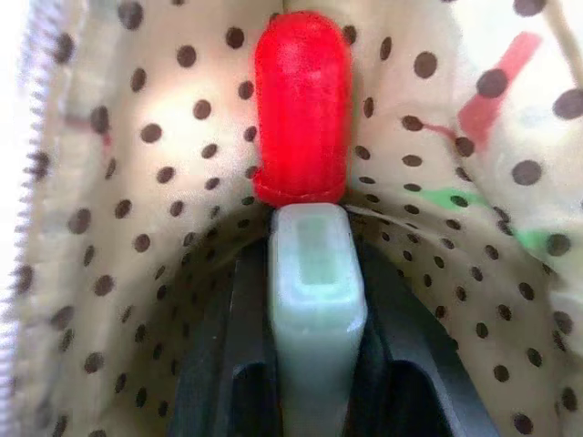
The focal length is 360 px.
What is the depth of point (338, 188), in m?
0.076
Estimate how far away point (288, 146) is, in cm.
7.1
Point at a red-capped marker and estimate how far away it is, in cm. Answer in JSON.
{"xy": [302, 54], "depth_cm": 6.3}
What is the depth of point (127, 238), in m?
0.068
